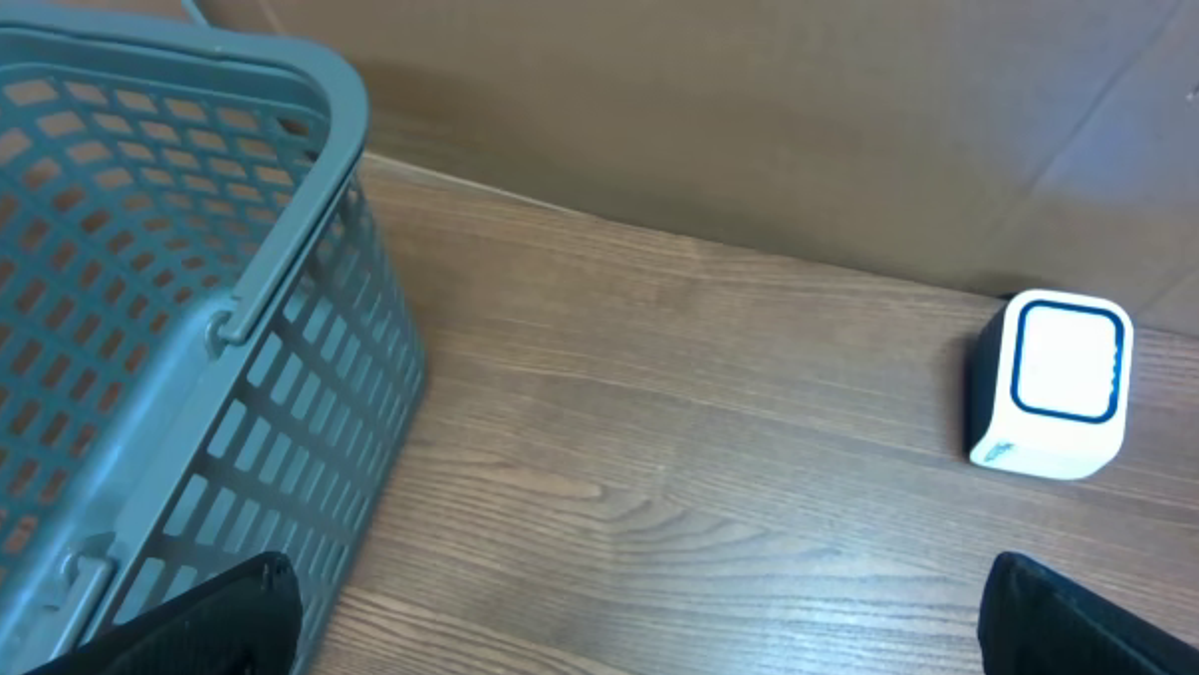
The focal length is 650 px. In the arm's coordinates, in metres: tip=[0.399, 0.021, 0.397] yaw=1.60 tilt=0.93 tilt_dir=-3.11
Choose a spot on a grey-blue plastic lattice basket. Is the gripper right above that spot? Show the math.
Grey-blue plastic lattice basket: pixel (222, 454)
Going straight down, the gripper lands at: (630, 671)
Gap right in the image ≈ -0.187 m
Gap up in the image ≈ 0.081 m
Image right, in the arm's axes = (cos(yaw), sin(yaw)) = (cos(1.60), sin(1.60)) = (-0.029, 1.000)
Image up, in the arm's axes = (-sin(yaw), cos(yaw)) = (-1.000, -0.029)
Move = gap right × image right + gap up × image up = -0.187 × (-0.029, 1.000) + 0.081 × (-1.000, -0.029) = (-0.076, -0.189) m
Goal = tip + move = (0.399, 0.021) + (-0.076, -0.189) = (0.323, -0.168) m
Distance to move = √((-0.076)² + (-0.189)²) = 0.204 m
Lined up (within 0.02 m)? 0.204 ≥ 0.02, so no
